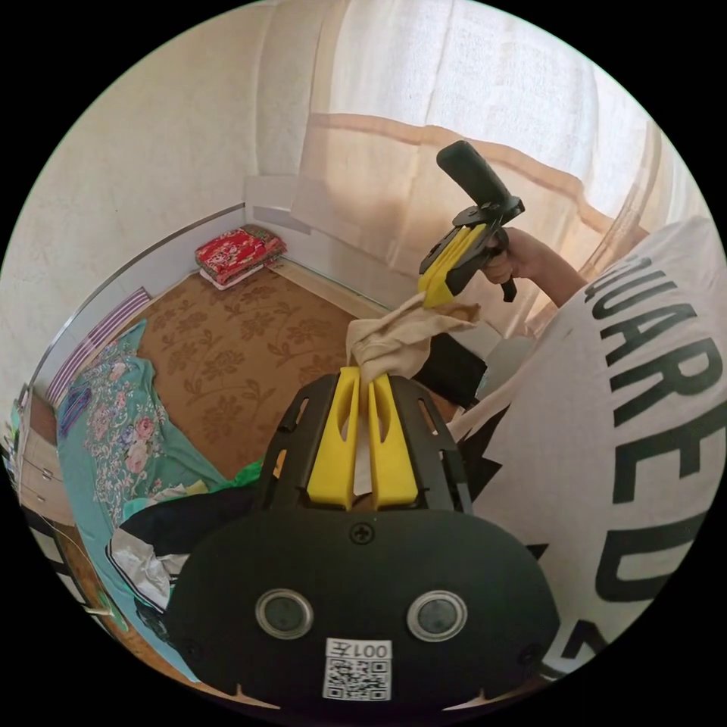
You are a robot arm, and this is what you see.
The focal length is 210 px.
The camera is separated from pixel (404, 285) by 1091 millimetres.
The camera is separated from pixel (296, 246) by 1377 millimetres.
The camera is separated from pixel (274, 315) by 1135 millimetres.
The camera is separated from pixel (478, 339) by 997 millimetres.
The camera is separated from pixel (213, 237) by 1339 millimetres.
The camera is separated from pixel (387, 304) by 1242 millimetres.
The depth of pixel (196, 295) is 1199 millimetres.
